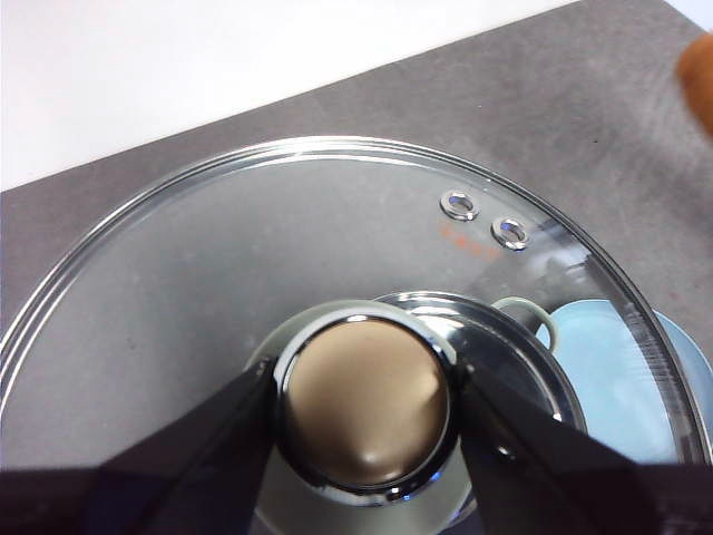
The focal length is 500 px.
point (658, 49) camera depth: 35 in
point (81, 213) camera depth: 26 in
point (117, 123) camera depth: 27 in
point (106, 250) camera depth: 8 in
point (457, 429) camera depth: 5 in
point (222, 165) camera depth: 8 in
